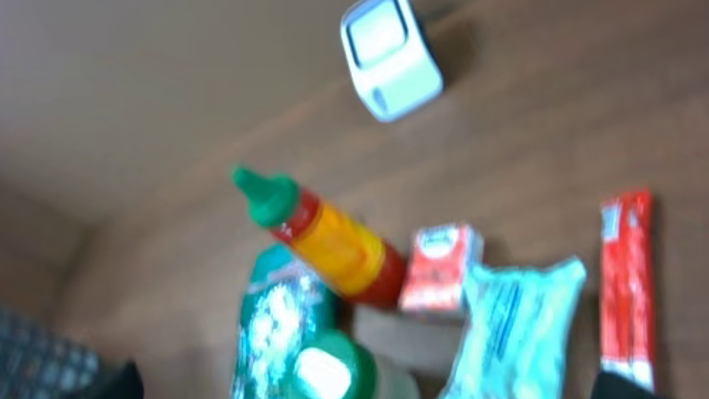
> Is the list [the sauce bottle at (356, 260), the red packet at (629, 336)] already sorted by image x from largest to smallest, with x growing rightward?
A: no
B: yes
A
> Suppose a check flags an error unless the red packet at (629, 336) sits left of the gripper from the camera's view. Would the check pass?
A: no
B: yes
A
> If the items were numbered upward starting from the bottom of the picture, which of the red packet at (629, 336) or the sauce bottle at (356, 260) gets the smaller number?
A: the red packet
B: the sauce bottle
A
